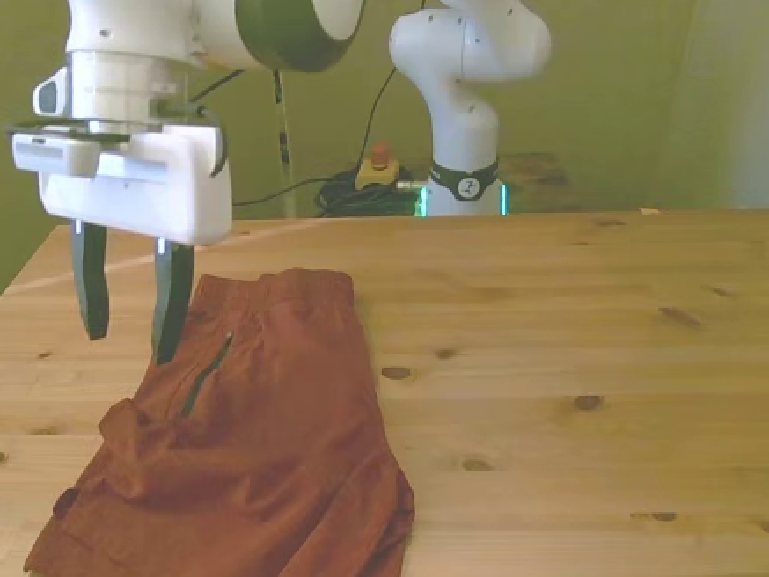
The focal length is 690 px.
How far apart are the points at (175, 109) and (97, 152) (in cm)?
8.6
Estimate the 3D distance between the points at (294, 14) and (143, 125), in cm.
13.2
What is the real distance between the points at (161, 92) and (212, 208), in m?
0.094
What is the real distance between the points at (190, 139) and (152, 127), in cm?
4.1
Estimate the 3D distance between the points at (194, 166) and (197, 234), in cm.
4.7
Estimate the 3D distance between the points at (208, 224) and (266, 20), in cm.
14.9
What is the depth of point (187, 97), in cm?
51.4
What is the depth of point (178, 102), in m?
0.480
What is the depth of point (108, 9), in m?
0.466
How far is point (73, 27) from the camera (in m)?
0.482
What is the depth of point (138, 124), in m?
0.492
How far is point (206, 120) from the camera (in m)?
0.466
